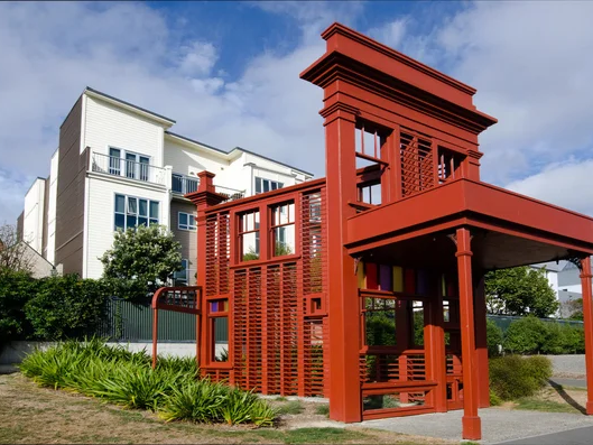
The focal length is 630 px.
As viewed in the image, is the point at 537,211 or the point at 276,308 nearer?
the point at 537,211

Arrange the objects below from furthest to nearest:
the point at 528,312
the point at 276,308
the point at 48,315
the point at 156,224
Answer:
the point at 528,312, the point at 156,224, the point at 48,315, the point at 276,308

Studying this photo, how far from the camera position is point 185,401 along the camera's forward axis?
10.2m

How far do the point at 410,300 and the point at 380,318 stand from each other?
833 cm

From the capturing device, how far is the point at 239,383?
15053 mm

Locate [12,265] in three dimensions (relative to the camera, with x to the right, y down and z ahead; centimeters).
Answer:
(-1341, 202, 2994)

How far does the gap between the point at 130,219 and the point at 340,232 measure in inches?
806

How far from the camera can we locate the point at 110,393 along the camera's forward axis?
11705 millimetres

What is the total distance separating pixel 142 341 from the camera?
21.7 metres

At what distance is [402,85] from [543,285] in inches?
1157

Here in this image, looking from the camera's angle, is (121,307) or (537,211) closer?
(537,211)

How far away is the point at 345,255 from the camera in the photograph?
1201 cm

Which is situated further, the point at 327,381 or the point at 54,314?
the point at 54,314

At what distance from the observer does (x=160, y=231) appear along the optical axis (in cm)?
2904

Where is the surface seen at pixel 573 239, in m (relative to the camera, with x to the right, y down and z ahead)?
(5.46, 0.33, 12.20)

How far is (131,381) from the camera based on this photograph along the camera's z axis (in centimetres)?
1146

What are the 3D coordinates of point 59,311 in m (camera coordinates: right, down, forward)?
(-7.36, 2.76, 19.65)

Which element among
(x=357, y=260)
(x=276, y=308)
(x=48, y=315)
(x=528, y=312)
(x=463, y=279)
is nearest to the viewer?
(x=463, y=279)

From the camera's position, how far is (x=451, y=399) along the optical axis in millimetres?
13578

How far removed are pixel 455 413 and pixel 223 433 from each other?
5669 millimetres

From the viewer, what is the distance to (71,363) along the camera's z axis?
14.1 meters

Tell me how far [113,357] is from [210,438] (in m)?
7.76

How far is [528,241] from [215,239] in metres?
8.19
